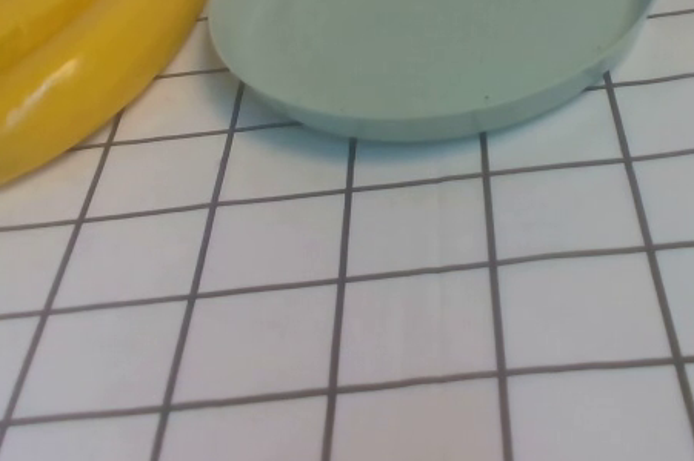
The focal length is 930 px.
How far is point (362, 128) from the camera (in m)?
0.331
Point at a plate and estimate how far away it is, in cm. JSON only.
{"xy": [443, 2], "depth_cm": 40.0}
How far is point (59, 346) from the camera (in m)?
0.289
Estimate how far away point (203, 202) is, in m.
0.329
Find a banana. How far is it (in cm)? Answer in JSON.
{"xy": [60, 94], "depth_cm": 34.2}
